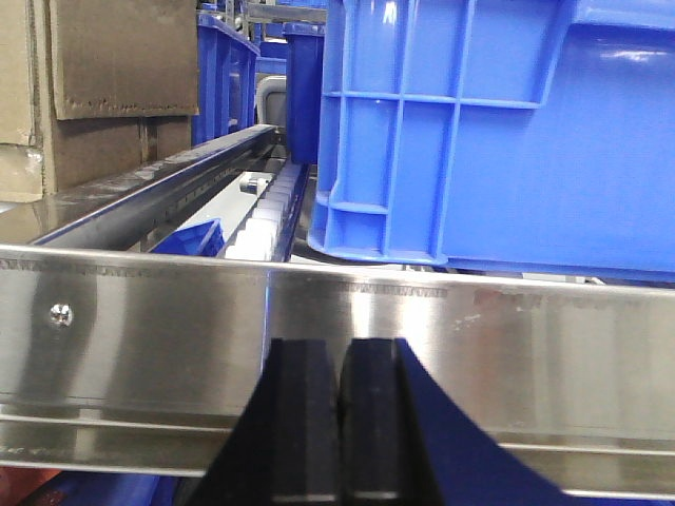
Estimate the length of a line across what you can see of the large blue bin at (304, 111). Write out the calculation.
True size ≈ 17.4 cm
Endpoints: (304, 23), (304, 162)
Apparent size = 162 - 23 = 139 px
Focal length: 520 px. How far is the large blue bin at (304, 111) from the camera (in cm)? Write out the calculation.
Depth = focal length · true size / apparent size = 520 · 17.4 / 139 = 65.1 cm
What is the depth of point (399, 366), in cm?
10.1
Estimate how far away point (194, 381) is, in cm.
21.5
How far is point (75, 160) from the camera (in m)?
0.376
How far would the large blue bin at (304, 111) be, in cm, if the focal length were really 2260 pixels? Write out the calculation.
Depth = focal length · true size / apparent size = 2260 · 17.4 / 139 = 282.9 cm
